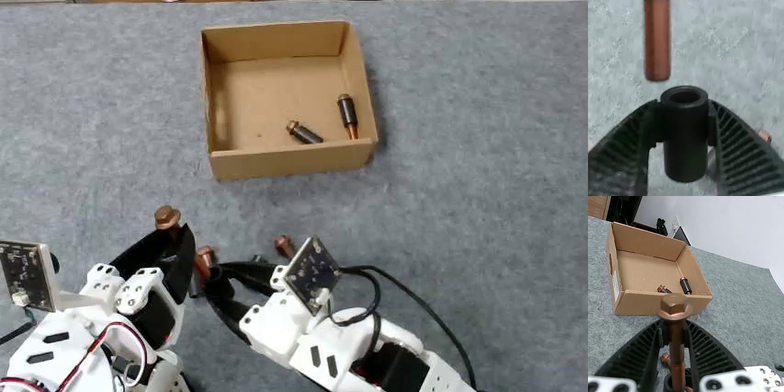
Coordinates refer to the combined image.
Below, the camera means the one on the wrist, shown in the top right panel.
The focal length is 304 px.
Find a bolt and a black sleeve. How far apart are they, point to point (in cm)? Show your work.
Bolt: pixel (656, 22), depth: about 10.5 cm
Black sleeve: pixel (685, 134), depth: about 12.4 cm
Gap across the image: about 4.4 cm
Depth gap = 12.4 - 10.5 = 1.9 cm
Straight-line distance = sqrt(gap across the image^2 + depth gap^2) = sqrt(4.4^2 + 1.9^2) = 4.8 cm
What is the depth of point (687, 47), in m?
0.325
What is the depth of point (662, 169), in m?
0.241
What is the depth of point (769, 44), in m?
0.301
